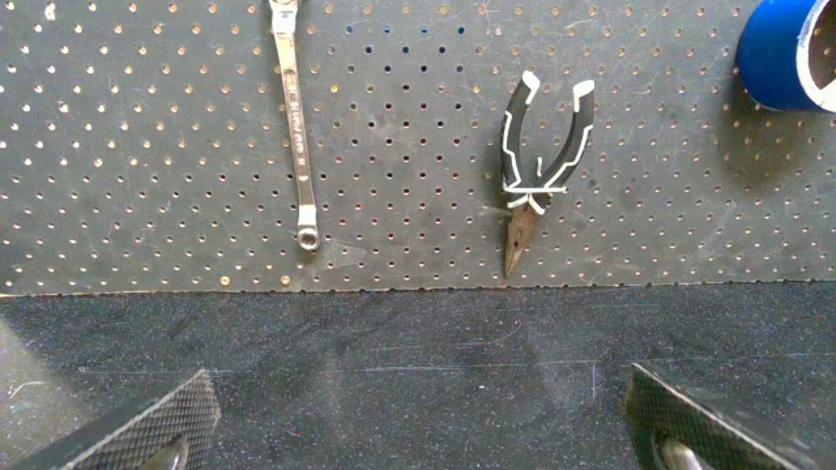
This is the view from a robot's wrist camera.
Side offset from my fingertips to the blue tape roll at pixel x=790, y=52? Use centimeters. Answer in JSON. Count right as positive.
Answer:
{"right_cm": 22.8}
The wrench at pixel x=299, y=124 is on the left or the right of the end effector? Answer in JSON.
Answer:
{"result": "left"}
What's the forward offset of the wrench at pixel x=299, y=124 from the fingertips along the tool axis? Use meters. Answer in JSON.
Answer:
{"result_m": 0.239}
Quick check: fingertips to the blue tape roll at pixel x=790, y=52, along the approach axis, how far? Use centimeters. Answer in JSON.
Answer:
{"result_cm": 23.7}
